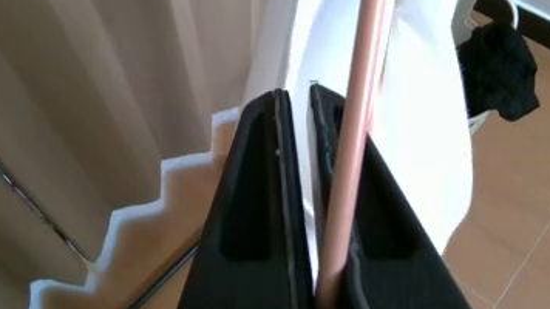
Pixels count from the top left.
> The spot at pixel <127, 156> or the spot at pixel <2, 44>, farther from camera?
the spot at pixel <127, 156>
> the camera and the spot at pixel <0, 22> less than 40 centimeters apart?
no
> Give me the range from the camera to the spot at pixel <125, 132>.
105.6 centimeters
